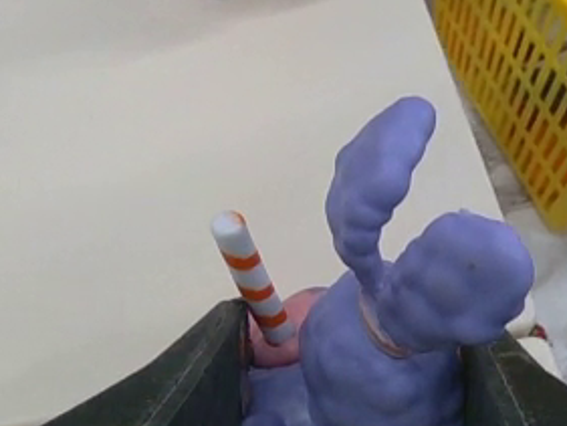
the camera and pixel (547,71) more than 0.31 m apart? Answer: yes
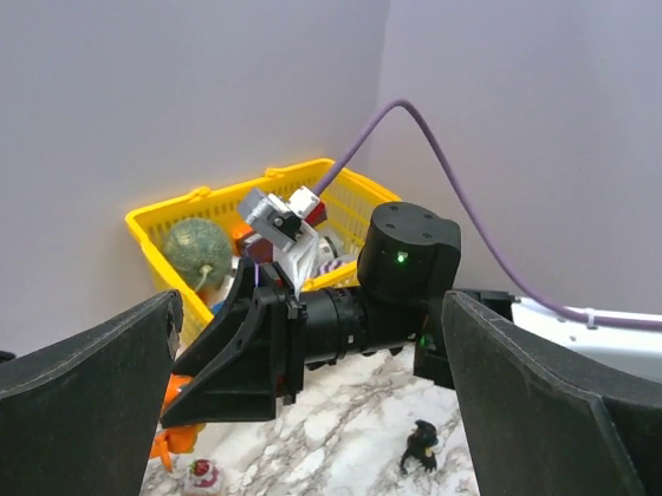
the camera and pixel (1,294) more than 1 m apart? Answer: no
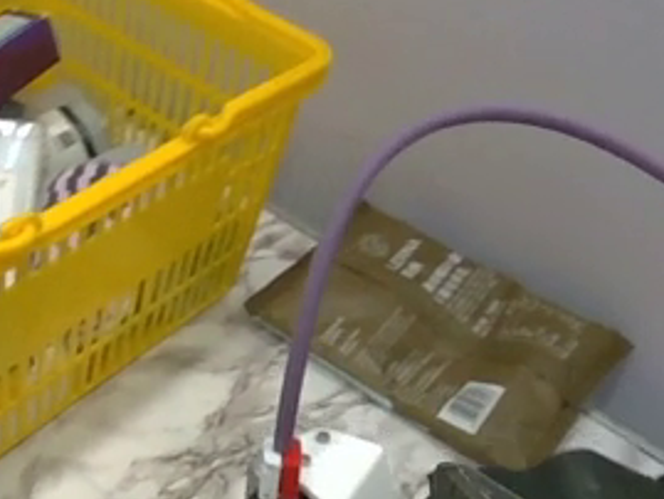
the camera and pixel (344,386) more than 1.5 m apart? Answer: no
